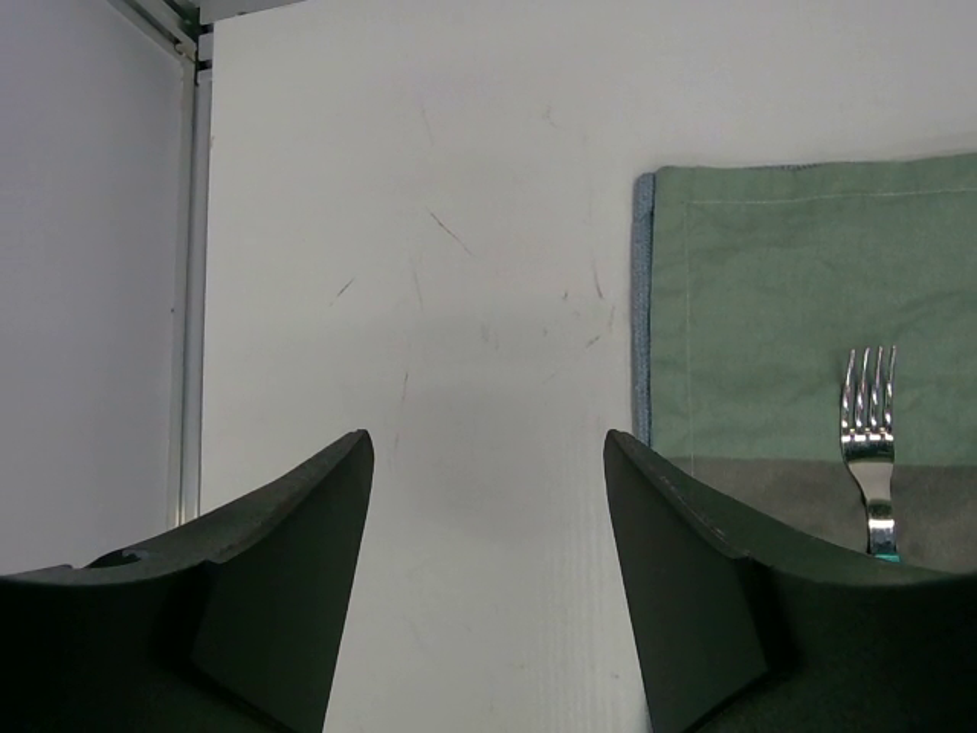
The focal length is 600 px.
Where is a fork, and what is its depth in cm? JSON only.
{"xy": [866, 400], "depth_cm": 30.0}
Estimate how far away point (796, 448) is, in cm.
30.5
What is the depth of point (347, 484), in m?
0.12
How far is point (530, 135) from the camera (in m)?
0.36
